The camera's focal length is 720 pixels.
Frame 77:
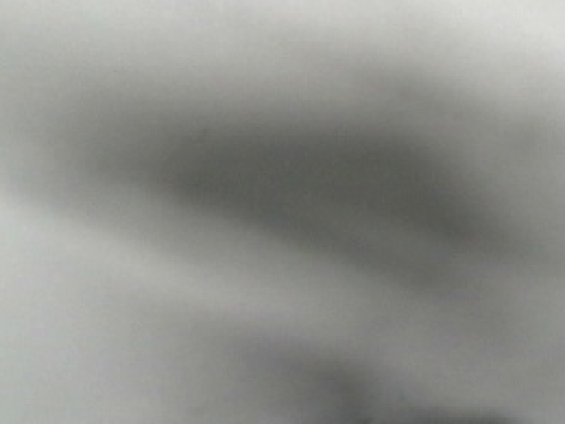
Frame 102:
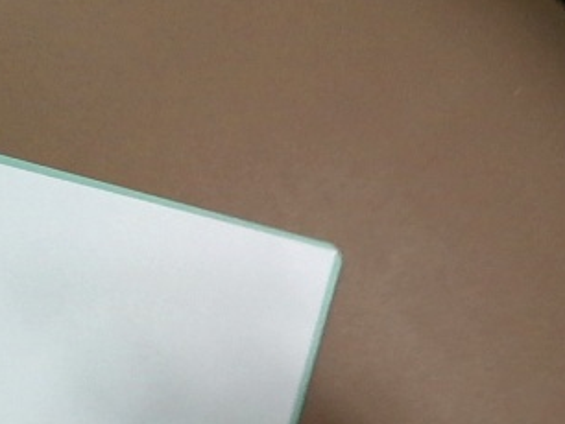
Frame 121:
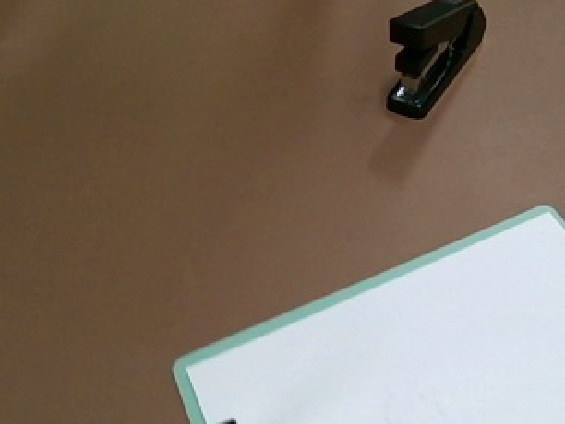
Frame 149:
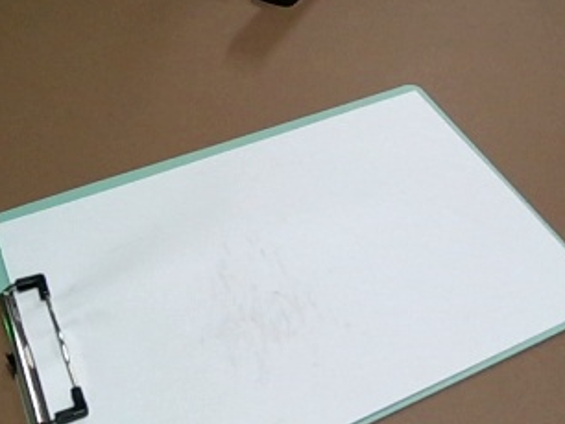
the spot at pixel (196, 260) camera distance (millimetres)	416
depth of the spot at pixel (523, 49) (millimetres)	555
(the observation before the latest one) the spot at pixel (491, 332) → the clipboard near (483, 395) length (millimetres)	48
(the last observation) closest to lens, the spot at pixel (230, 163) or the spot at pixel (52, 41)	spot at pixel (230, 163)
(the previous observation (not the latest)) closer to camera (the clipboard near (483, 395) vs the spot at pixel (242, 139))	clipboard near (483, 395)
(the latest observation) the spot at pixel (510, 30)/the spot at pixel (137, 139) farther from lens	spot at pixel (510, 30)
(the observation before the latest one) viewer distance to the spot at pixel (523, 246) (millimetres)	521
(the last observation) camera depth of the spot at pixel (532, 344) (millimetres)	370
